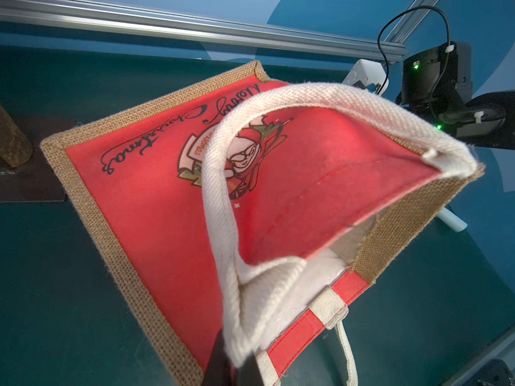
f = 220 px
the canvas bag physical width = 16.0 cm
the canvas bag maximum length = 29.4 cm
the canvas bag distance from viewpoint = 8.3 cm
